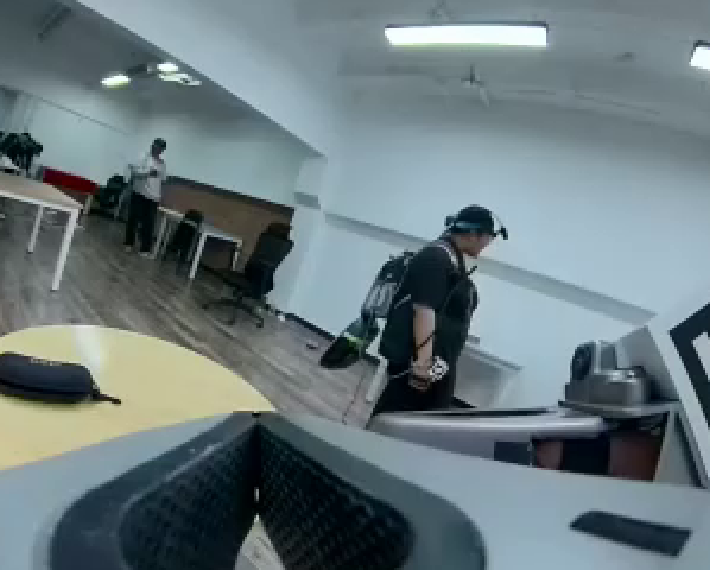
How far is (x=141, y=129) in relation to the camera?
524.6 cm

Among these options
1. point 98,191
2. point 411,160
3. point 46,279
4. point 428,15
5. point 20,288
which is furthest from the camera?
point 98,191

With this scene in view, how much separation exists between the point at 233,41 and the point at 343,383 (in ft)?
10.978

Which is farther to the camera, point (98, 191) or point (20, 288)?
point (98, 191)

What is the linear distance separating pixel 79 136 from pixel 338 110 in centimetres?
449.3

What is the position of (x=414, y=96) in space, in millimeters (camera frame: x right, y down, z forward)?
(814, -2265, 4123)

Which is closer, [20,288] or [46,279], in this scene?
[20,288]

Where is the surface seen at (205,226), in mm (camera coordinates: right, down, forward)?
(-2181, -845, 4907)

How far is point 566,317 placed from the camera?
132.45 inches

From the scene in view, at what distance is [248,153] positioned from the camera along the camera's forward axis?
17.362 ft

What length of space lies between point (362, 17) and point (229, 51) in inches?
54.24

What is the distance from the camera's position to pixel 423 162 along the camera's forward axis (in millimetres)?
4040

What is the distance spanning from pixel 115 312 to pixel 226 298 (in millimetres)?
1973

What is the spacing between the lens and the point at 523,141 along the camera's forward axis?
3.593 m

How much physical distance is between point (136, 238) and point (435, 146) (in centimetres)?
429.8

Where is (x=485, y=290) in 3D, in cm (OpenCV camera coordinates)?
(131.5, 7.3, 370.0)

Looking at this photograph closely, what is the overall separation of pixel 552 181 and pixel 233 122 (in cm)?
482.6

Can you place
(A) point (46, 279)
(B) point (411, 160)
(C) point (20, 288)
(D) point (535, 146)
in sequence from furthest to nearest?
1. (B) point (411, 160)
2. (D) point (535, 146)
3. (A) point (46, 279)
4. (C) point (20, 288)

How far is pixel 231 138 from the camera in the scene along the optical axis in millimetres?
5462

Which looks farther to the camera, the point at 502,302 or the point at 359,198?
the point at 359,198

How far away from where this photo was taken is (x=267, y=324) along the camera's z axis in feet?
13.426

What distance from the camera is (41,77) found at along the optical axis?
377.2cm

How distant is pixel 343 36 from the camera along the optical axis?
11.530 ft
